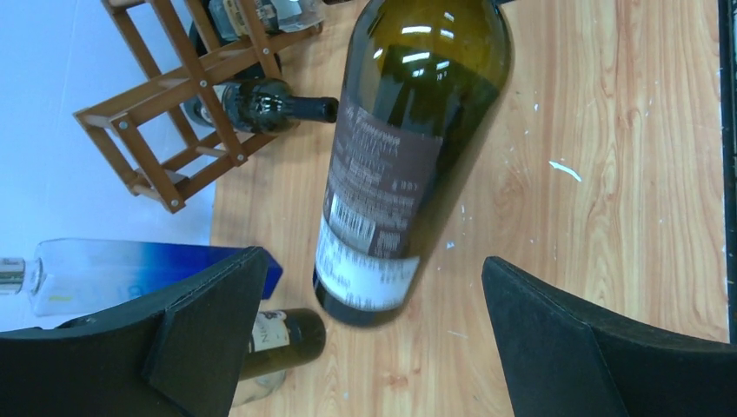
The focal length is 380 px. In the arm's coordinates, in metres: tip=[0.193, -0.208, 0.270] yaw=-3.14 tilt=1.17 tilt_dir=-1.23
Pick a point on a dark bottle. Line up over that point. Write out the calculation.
Dark bottle: at (264, 110)
Going straight down, the gripper lands at: (545, 273)
Offset right in the image: about -0.295 m
Offset up in the image: about 0.197 m
Image right, in the arm's axes = (cos(yaw), sin(yaw)) = (cos(-3.14), sin(-3.14)) = (-1.000, -0.002)
Image up, in the arm's axes = (-sin(yaw), cos(yaw)) = (0.002, -1.000)
Move = offset right * image right + offset up * image up = -0.295 * (-1.000, -0.002) + 0.197 * (0.002, -1.000) = (0.295, -0.196) m
New position = tip + move = (0.193, -0.208) + (0.295, -0.196) = (0.488, -0.404) m
Distance to move = sqrt(0.295^2 + (-0.196)^2) = 0.354 m
Lined up before moving (within 0.02 m)? 0.354 >= 0.02, so no
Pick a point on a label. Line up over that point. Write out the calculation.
Label: at (269, 334)
Going straight down, the gripper lands at: (545, 273)
Offset right in the image: about -0.273 m
Offset up in the image: about -0.074 m
Image right, in the arm's axes = (cos(yaw), sin(yaw)) = (cos(-3.14), sin(-3.14)) = (-1.000, -0.002)
Image up, in the arm's axes = (-sin(yaw), cos(yaw)) = (0.002, -1.000)
Move = offset right * image right + offset up * image up = -0.273 * (-1.000, -0.002) + (-0.074) * (0.002, -1.000) = (0.273, 0.075) m
New position = tip + move = (0.193, -0.208) + (0.273, 0.075) = (0.466, -0.133) m
Distance to move = sqrt(0.273^2 + 0.075^2) = 0.283 m
Lined up before moving (within 0.02 m)? 0.283 >= 0.02, so no
